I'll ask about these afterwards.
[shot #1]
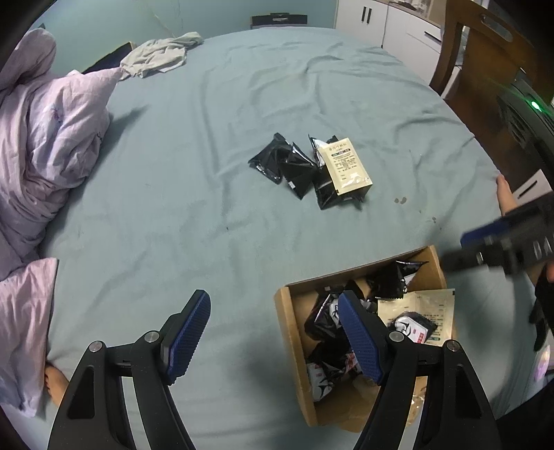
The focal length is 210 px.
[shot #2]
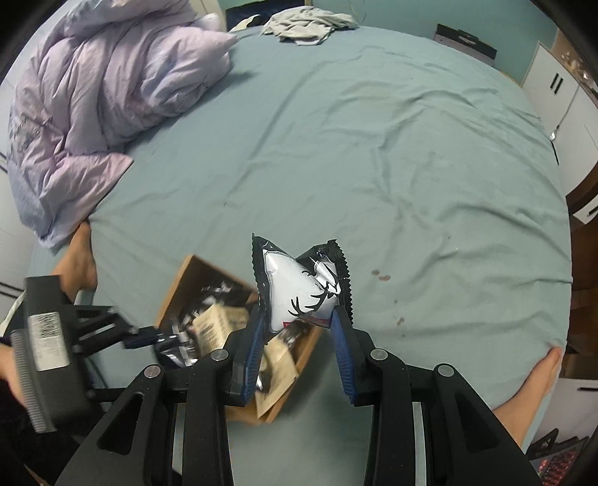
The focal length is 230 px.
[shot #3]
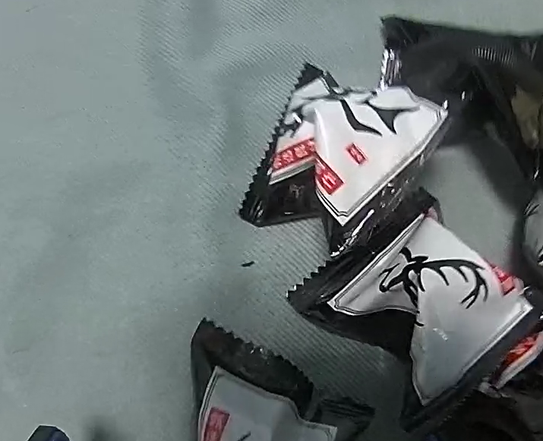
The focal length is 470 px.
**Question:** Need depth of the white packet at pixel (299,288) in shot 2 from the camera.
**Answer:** 12.3 centimeters

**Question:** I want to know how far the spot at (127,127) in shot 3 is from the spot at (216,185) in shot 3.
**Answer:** 3.6 centimeters

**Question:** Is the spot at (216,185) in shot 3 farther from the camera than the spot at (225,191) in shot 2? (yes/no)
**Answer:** No

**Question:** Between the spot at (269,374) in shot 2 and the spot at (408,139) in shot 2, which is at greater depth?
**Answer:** The spot at (408,139) in shot 2

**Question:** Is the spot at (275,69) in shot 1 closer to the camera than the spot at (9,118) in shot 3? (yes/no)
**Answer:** No

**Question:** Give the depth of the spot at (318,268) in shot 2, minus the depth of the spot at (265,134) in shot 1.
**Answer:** -18.6 centimeters

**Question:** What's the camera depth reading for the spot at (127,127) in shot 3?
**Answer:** 14.5 centimeters

